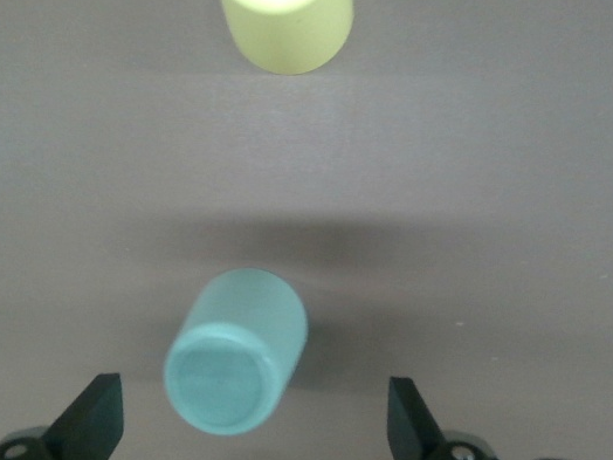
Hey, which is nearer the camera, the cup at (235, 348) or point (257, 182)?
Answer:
the cup at (235, 348)
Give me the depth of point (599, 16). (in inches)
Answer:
10.3 inches
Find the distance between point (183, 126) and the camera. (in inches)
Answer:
11.0 inches
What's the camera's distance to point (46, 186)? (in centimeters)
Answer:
28.6 centimeters
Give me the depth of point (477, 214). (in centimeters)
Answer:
27.9 centimeters
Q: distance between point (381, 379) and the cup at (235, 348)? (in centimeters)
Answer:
12.6 centimeters
